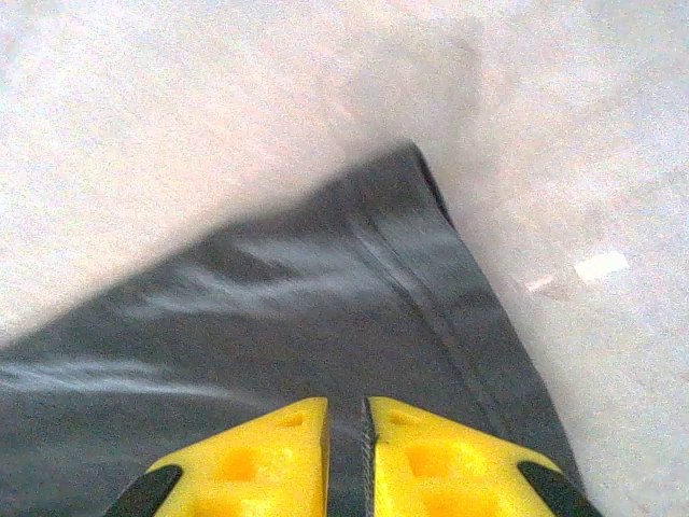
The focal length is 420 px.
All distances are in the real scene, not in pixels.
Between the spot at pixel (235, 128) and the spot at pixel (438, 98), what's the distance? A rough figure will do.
6 centimeters.
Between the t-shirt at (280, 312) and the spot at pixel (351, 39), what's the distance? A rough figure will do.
9 centimeters.
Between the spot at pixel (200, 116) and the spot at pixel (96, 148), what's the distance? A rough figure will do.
4 centimeters.
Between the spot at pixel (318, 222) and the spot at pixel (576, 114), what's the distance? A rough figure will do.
8 centimeters.
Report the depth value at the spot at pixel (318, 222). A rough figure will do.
13 centimeters.
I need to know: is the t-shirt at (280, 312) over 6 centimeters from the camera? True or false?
True.
